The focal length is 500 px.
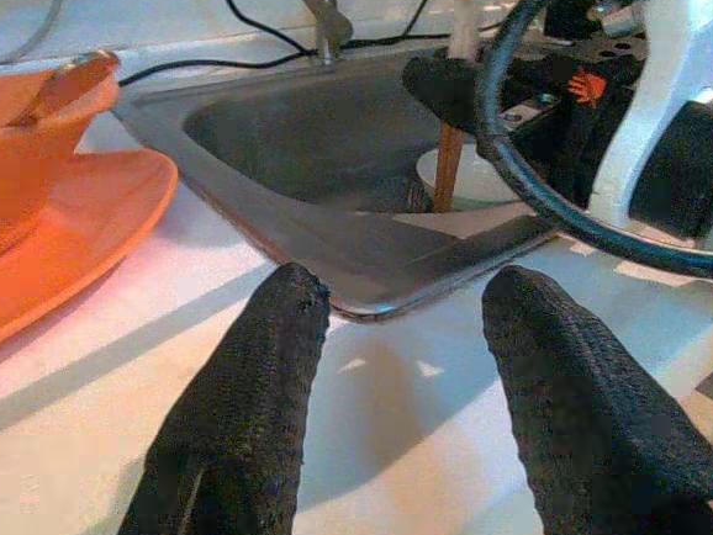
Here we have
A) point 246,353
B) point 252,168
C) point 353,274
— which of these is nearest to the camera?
point 246,353

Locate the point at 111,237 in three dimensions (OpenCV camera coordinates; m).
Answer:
(-0.106, -0.013, 0.213)

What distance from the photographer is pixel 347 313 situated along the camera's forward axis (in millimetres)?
172

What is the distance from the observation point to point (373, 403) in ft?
0.46

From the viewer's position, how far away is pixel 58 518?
0.11 metres

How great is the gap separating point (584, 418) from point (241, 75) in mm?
553

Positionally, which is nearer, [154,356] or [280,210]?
[154,356]

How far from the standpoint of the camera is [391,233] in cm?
21.8

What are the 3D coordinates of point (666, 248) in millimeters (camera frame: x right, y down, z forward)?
(66, -4, 104)

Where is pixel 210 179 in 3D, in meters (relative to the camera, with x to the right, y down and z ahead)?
(-0.083, -0.050, 0.281)

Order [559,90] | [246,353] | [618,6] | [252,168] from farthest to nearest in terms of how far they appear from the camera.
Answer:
[252,168] > [559,90] > [618,6] > [246,353]

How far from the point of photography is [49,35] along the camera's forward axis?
1.489 feet

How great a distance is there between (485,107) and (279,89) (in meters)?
0.44

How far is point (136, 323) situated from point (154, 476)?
0.12 meters

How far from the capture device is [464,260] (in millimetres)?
192

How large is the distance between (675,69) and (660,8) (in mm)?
16

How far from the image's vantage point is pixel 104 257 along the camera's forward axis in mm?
193

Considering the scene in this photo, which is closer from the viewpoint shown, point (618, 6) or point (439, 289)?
point (618, 6)

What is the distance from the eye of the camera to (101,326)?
173 mm

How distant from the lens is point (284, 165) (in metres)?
0.54

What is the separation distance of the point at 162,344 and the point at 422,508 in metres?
0.10

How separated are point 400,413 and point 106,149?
1.043ft

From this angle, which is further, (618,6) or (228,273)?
(228,273)
